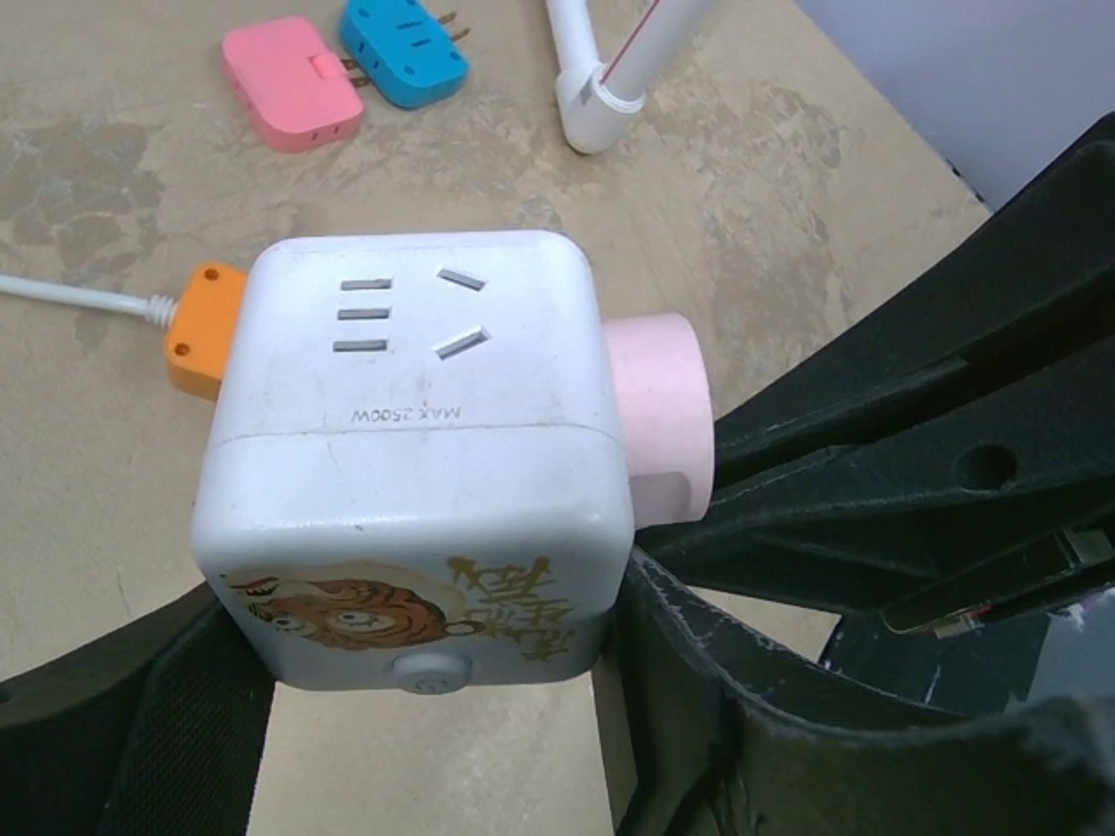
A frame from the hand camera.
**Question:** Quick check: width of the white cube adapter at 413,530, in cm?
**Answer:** 7.5 centimeters

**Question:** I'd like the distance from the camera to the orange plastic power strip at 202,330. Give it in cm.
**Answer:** 30.2 centimeters

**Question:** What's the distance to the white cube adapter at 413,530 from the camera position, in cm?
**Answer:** 8.9 centimeters

